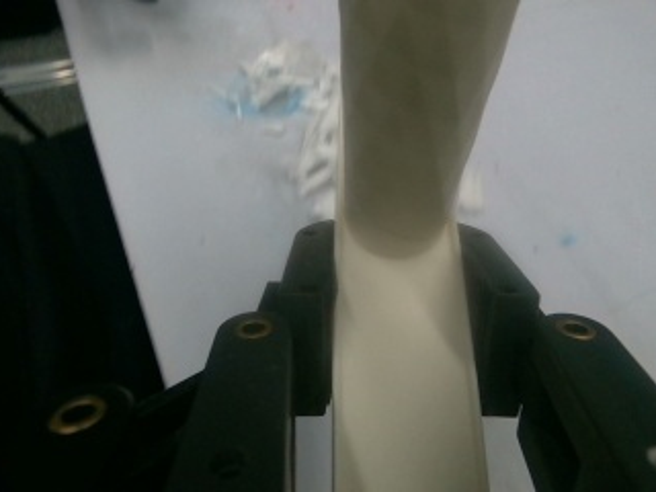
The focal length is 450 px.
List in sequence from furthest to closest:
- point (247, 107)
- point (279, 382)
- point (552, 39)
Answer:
point (552, 39)
point (247, 107)
point (279, 382)

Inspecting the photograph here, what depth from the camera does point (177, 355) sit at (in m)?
0.207

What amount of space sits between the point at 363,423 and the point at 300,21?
32.9 cm

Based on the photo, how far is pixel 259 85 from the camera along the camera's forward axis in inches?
11.72

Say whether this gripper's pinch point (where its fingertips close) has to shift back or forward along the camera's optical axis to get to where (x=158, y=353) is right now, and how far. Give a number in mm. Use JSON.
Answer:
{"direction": "forward", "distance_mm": 96}

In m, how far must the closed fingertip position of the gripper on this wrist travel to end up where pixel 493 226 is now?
0.164

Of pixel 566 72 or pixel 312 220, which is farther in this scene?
pixel 566 72

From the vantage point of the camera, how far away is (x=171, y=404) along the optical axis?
6.8 cm

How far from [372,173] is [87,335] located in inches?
9.13

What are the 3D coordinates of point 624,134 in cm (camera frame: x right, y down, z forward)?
(20.9, -7.9, 30.1)

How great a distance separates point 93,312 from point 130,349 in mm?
32

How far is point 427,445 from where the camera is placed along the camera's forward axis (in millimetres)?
71

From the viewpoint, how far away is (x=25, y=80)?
117.9 cm

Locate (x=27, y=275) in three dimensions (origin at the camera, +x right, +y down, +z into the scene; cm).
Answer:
(-17.3, 1.7, 26.6)

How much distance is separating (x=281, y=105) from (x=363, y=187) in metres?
0.218

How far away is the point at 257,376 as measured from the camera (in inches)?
2.46

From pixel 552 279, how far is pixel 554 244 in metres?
0.024

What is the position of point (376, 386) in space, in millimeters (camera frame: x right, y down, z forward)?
(8, 24, 77)

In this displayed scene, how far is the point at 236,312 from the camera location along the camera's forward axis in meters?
0.219

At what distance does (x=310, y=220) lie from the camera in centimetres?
24.8

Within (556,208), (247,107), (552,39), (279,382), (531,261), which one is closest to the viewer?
(279,382)

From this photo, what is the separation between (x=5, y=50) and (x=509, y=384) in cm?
155.7

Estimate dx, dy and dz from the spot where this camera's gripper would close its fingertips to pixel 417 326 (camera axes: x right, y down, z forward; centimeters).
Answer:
(0.1, 0.9, -2.8)

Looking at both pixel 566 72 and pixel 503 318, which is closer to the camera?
pixel 503 318

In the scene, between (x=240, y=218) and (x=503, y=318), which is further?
(x=240, y=218)

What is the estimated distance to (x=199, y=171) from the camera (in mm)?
259

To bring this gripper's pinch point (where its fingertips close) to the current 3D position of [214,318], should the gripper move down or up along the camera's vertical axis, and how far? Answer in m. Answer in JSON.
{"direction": "down", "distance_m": 0.028}
